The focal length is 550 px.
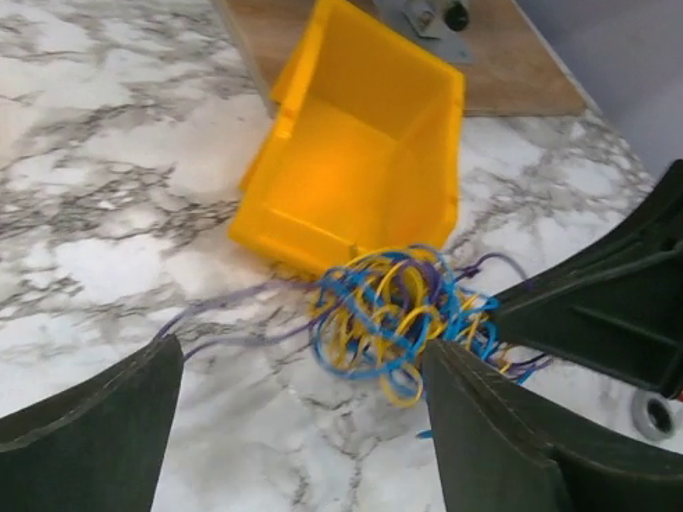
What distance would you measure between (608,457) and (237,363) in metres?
0.253

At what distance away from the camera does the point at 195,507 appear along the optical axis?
0.253m

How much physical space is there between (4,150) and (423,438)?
0.978 ft

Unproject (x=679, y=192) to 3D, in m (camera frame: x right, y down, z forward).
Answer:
(0.152, -0.028, 0.249)

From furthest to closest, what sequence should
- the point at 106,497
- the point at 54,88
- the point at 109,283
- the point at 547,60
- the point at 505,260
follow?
the point at 547,60 → the point at 505,260 → the point at 54,88 → the point at 109,283 → the point at 106,497

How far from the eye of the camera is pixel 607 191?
0.612m

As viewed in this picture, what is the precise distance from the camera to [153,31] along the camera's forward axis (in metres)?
0.413

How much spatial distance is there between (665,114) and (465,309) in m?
0.603

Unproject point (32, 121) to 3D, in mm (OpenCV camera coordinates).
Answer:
(-185, -80, 324)

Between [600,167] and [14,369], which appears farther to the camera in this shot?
[600,167]

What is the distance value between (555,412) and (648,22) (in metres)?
0.748

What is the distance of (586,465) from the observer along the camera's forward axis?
0.066m

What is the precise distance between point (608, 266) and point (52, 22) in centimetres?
37.8

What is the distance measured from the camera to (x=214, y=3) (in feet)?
1.520

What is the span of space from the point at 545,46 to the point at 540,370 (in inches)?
20.24

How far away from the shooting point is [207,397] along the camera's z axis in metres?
0.285

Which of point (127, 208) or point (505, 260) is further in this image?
point (505, 260)

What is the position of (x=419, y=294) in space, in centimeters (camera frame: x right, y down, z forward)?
(3.4, 1.7, 24.2)

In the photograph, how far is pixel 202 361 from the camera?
0.964 feet

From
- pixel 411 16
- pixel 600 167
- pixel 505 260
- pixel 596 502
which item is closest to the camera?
pixel 596 502

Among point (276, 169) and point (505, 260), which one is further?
point (505, 260)

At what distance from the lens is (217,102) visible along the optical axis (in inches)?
15.89

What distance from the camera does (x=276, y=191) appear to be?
0.372 m
